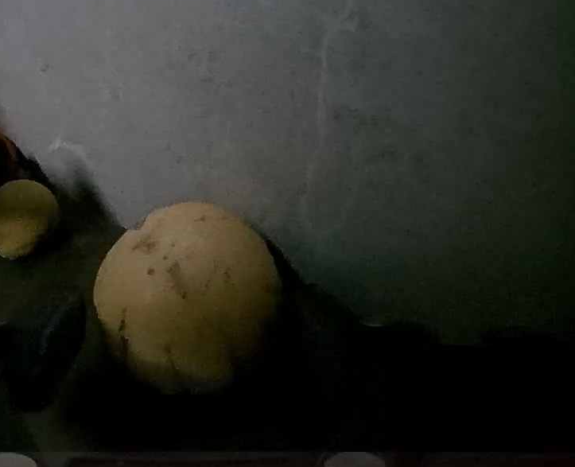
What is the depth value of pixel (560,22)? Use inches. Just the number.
3.2
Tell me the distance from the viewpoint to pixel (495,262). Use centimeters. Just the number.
12.9
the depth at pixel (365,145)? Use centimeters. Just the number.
12.4
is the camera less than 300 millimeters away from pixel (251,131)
Yes
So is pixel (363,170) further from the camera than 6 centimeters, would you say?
Yes
